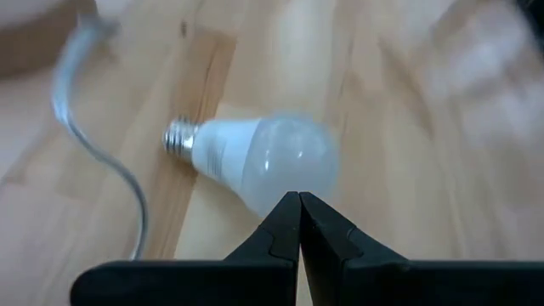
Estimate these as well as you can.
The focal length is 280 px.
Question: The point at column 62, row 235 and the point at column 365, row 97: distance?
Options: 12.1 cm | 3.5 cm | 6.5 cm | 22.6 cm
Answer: 22.6 cm

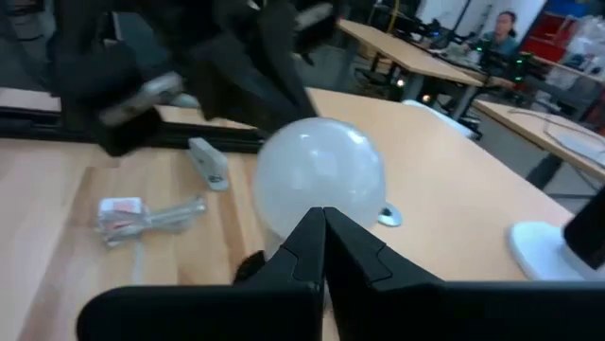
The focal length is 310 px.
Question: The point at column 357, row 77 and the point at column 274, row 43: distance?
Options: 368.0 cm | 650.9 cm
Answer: 368.0 cm

